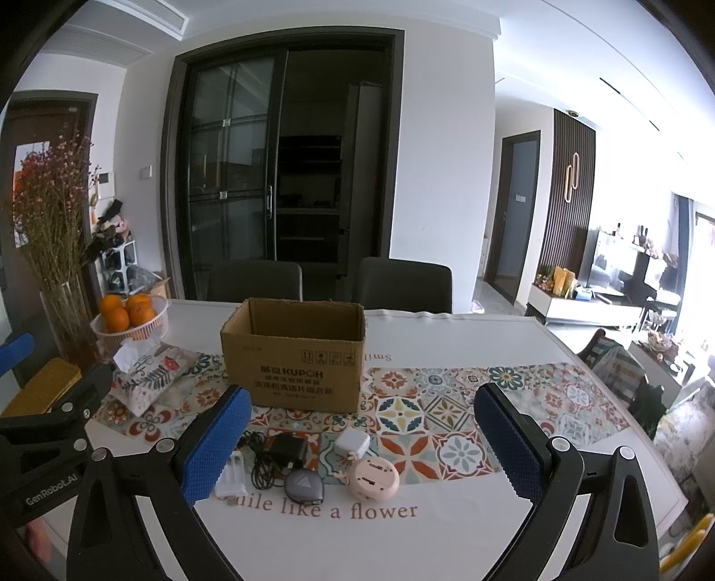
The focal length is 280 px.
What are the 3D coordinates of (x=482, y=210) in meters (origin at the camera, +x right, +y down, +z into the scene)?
(0.750, -0.601, 1.518)

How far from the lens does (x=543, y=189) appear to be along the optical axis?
2.223 m

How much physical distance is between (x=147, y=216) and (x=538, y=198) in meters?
3.563

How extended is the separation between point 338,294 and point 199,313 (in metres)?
1.293

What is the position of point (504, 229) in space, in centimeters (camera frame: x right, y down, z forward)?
(201.4, -110.3, 340.3)

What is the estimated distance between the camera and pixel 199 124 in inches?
51.49

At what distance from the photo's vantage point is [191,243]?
1.666 m

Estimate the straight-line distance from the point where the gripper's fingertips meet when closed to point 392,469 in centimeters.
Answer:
27.4

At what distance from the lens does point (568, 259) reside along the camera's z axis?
238.6cm

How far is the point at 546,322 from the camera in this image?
2299mm

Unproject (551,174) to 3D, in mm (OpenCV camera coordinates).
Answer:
(1908, -1339, 2041)

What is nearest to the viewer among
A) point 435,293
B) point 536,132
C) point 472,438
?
point 472,438

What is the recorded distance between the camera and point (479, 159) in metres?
1.384

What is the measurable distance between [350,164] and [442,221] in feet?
2.272

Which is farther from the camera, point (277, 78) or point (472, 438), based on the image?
point (277, 78)

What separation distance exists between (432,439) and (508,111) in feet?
12.346

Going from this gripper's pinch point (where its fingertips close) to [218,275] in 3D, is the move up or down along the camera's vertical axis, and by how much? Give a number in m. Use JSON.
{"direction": "up", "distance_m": 0.154}

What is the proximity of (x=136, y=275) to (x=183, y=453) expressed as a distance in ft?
6.996

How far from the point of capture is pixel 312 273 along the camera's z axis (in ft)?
10.821

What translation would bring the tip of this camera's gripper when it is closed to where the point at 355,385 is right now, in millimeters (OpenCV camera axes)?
(-10, 87, 298)

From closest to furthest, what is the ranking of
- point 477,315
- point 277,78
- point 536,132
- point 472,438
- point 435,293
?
1. point 472,438
2. point 477,315
3. point 435,293
4. point 277,78
5. point 536,132

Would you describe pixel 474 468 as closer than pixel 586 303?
Yes

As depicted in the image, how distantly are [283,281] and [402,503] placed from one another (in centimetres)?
74.8

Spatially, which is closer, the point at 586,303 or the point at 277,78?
the point at 277,78

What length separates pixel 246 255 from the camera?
1727 millimetres

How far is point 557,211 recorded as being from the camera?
2178 millimetres

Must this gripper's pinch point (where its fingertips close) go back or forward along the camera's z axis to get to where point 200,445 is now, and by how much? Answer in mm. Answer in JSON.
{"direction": "back", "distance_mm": 61}
